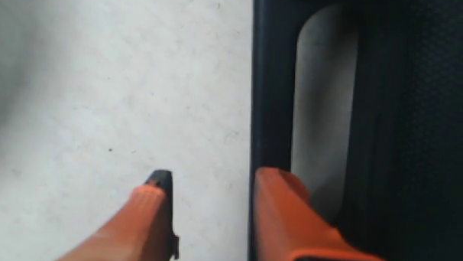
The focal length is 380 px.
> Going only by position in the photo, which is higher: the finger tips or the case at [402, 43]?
The case at [402, 43].
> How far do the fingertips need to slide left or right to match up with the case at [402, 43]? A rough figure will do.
0.05 metres to the right.
